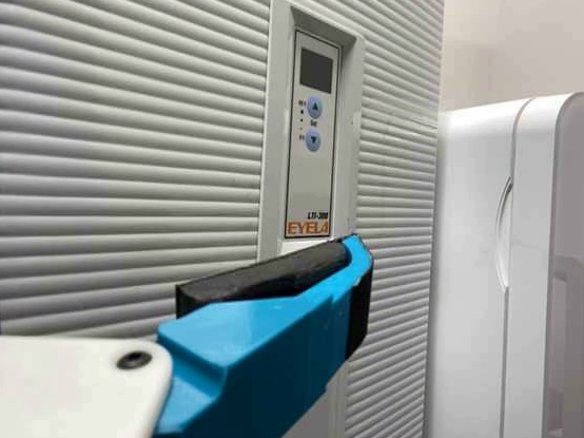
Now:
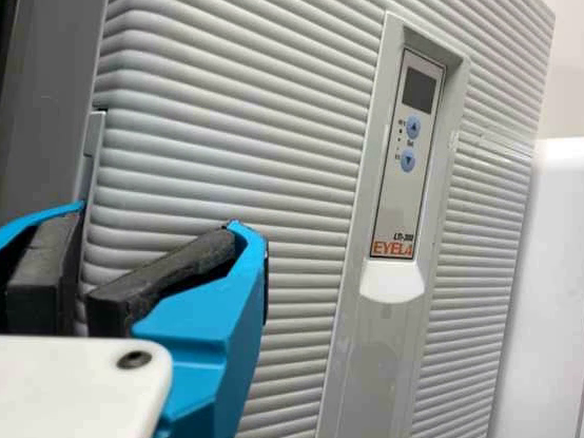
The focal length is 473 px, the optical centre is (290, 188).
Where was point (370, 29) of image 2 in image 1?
[257, 11]
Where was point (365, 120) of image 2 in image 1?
[263, 103]
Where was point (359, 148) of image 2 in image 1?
[260, 131]
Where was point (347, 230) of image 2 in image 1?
[256, 214]
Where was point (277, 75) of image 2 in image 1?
[161, 63]
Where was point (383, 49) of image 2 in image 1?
[272, 31]
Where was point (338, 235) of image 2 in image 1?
[248, 220]
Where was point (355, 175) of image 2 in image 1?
[259, 159]
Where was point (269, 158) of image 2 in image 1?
[162, 148]
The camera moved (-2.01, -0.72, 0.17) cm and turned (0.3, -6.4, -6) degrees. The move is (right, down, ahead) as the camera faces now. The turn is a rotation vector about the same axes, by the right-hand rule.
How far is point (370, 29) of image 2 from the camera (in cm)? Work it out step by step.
Same point in image 1: (257, 11)
Lens distortion: small
With the camera's turn undone = (257, 11) rotated by (-0.3, 6.4, 6) degrees = (328, 14)
Shift in x = 328 − 370 = -42 px
Pixels from centre = 328 − 290 = 38 px
Depth = (focal length × move right − pixels from centre × move ahead) / shift = (473 × (-2.01) − 38 × 0.17) / (-42) = (-950.73 − 6.46) / (-42) = -957.19 / (-42) = 22.8 cm
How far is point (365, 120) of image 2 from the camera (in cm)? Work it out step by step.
Same point in image 1: (263, 103)
Lens distortion: small
With the camera's turn undone = (263, 103) rotated by (-0.3, 6.4, 6) degrees = (325, 106)
Shift in x = 325 − 365 = -40 px
Pixels from centre = 325 − 290 = 35 px
Depth = (focal length × move right − pixels from centre × move ahead) / shift = (473 × (-2.01) − 35 × 0.17) / (-40) = (-950.73 − 5.95) / (-40) = -956.68 / (-40) = 23.9 cm
